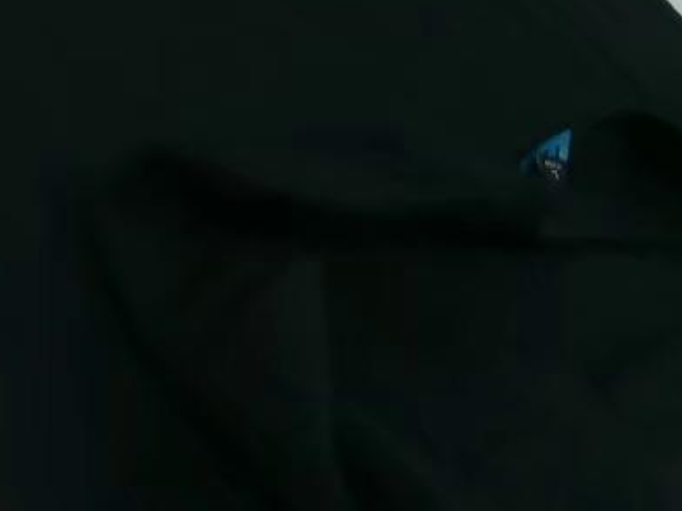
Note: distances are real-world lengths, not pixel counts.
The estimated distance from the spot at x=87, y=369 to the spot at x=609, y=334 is 0.185 m.
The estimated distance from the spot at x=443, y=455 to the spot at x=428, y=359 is 0.033 m.
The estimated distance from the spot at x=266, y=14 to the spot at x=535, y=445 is 0.182 m.
